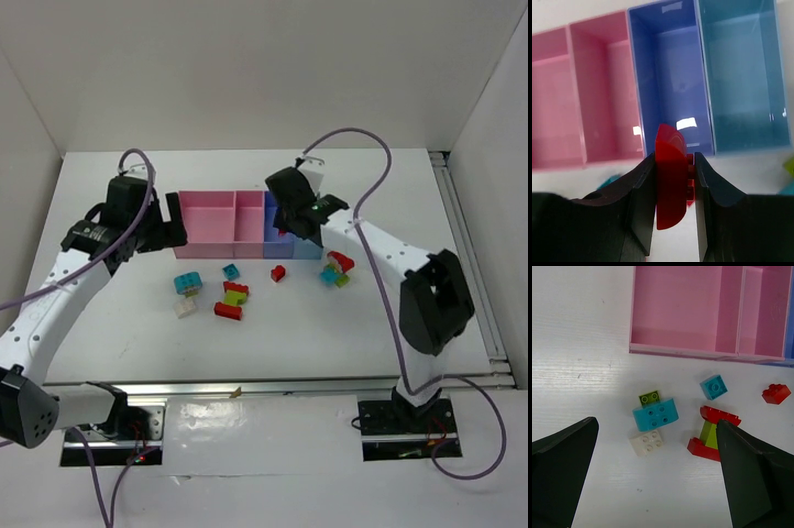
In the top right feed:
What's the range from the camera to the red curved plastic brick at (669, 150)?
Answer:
Around 119 mm
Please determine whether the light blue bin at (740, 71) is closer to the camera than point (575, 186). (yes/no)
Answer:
Yes
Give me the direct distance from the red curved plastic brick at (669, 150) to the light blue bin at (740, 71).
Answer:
Around 193 mm
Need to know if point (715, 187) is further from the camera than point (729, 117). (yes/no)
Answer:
No
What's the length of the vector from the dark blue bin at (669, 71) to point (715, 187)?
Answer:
Around 230 mm
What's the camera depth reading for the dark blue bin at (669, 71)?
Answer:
Around 289 mm
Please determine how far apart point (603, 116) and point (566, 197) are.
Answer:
Around 152 mm
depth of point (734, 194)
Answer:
Around 76 mm
